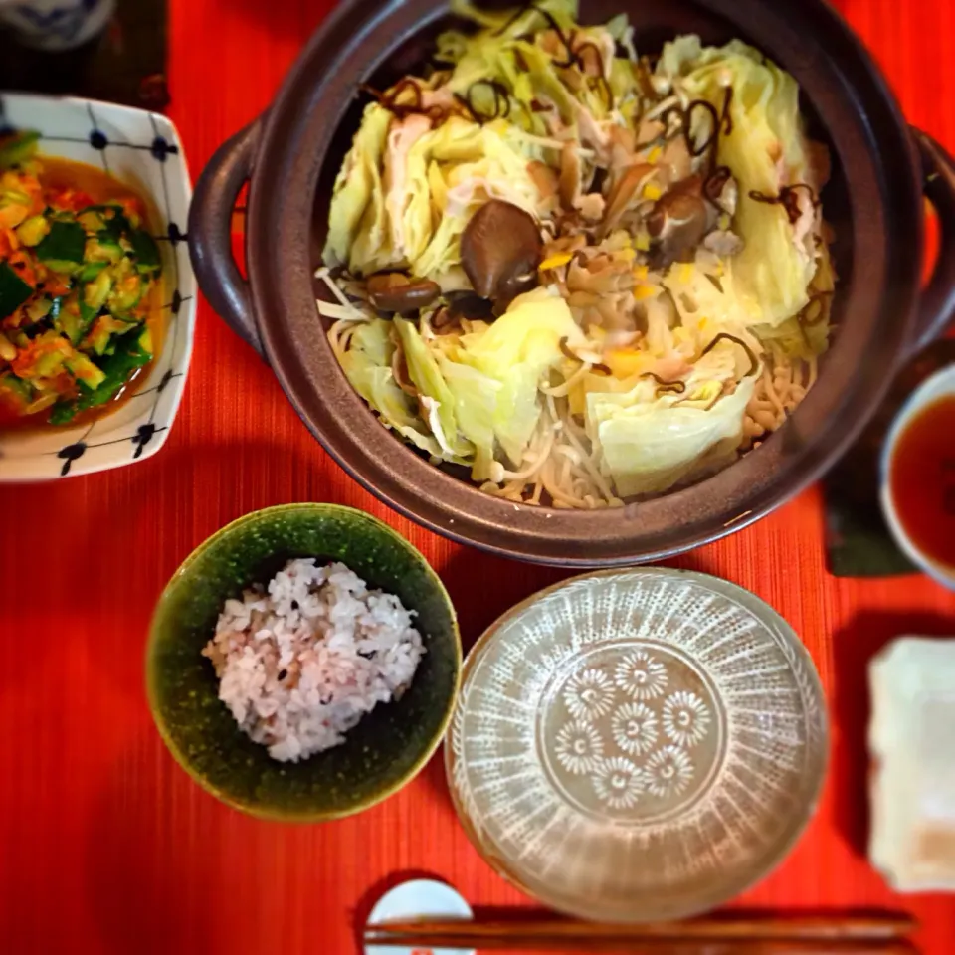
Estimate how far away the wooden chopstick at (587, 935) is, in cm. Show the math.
Endpoints: (365, 928), (917, 928)
Physical size: about 22.0 cm
Size in the image = 917 - 365 = 552 px
Focal length: about 890 px
Distance from the camera = focal length * physical size / size in the image = 890 * 22.0 / 552 = 35.5 cm
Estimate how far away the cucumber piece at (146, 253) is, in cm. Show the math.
Endpoints: (140, 228), (154, 272)
Physical size: about 2.0 cm
Size in the image = sqrt((154 - 140)^2 + (272 - 228)^2) = 46 px
Distance from the camera = focal length * physical size / size in the image = 890 * 2.0 / 46 = 38.7 cm
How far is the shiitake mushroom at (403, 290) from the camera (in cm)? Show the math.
Endpoints: (366, 291), (440, 294)
Physical size: about 3.1 cm
Size in the image = sqrt((440 - 366)^2 + (294 - 291)^2) = 74 px
Distance from the camera = focal length * physical size / size in the image = 890 * 3.1 / 74 = 37.3 cm
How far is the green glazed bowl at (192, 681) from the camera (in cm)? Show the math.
Endpoints: (303, 503), (303, 821)
Physical size: about 12.8 cm
Size in the image = 821 - 503 = 318 px
Distance from the camera = focal length * physical size / size in the image = 890 * 12.8 / 318 = 35.8 cm
